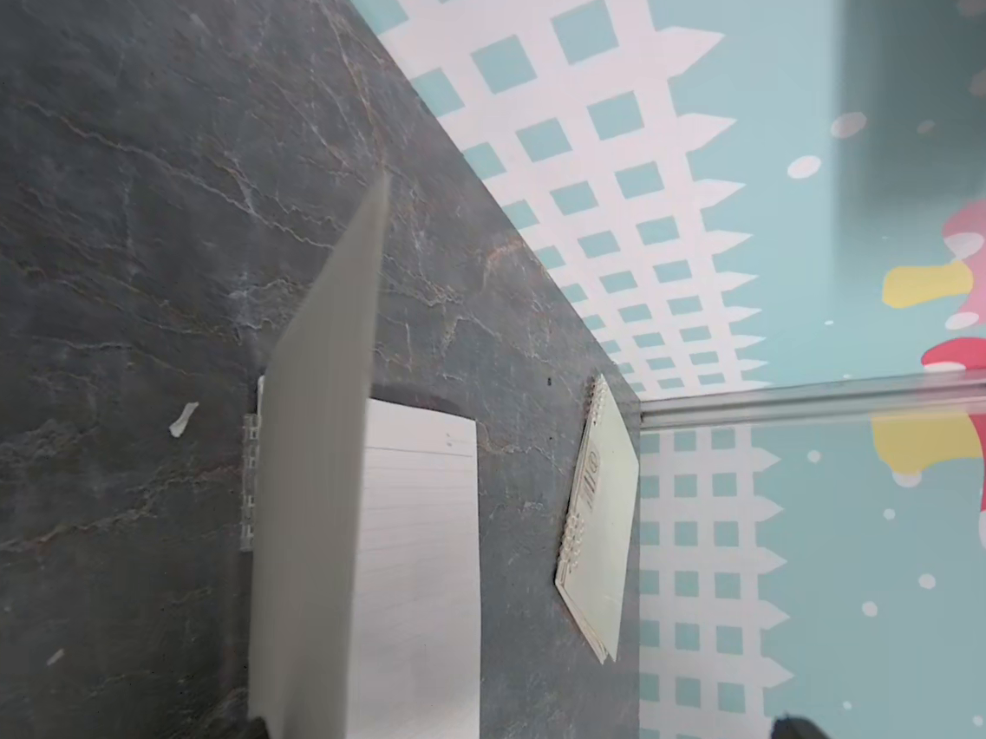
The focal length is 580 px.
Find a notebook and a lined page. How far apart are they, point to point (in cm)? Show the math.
Notebook: pixel (590, 580), depth ≈ 49.9 cm
Lined page: pixel (416, 616), depth ≈ 29.2 cm
Gap across the image ≈ 12.1 cm
Depth gap = 49.9 − 29.2 = 20.7 cm
Distance = √(gap across the image² + depth gap²) = √(12.1² + 20.7²) = 24.0 cm
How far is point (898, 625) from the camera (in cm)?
63.6
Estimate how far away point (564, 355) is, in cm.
50.4
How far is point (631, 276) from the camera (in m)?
0.54
